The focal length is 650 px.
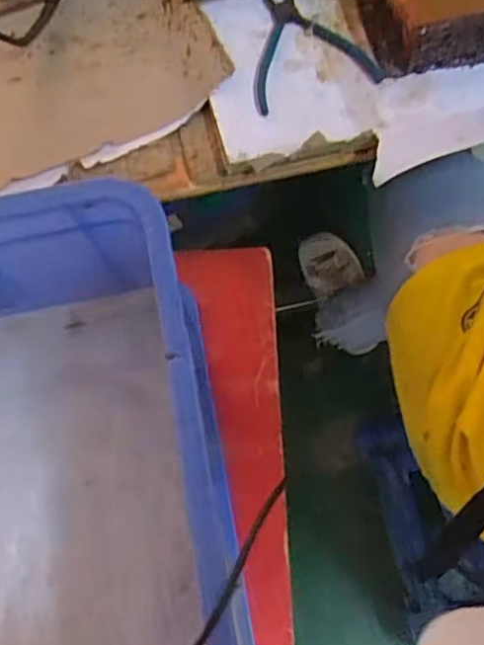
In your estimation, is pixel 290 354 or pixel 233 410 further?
pixel 290 354

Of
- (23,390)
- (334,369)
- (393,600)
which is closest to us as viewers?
(23,390)

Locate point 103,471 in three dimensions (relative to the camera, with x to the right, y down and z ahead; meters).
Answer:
(-0.124, 0.134, 0.602)

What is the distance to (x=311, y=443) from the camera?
1294 mm

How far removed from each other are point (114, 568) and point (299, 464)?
0.739 metres

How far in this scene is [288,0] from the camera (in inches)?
26.58

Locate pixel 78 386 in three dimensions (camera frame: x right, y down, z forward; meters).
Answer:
(-0.154, 0.060, 0.633)

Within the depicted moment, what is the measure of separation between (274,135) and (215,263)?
14.0 cm

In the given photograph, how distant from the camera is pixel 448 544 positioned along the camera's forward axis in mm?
500

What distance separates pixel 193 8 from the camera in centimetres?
68.3

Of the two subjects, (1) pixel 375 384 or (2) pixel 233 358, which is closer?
(2) pixel 233 358

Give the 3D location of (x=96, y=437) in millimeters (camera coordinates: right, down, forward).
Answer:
(-133, 105, 614)

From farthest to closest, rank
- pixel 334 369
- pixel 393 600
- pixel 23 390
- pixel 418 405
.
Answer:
pixel 334 369 > pixel 393 600 > pixel 23 390 > pixel 418 405

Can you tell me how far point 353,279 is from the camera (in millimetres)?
1236

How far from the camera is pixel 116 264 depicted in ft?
1.916

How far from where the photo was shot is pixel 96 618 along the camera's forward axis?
1.861 ft

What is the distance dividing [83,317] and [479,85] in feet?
1.514

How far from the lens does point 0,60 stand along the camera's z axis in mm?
708

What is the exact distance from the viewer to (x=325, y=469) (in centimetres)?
126.8

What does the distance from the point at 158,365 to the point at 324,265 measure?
2.183 ft

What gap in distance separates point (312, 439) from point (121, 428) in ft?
2.430

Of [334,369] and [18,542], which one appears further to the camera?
[334,369]

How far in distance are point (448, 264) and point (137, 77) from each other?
1.272 ft
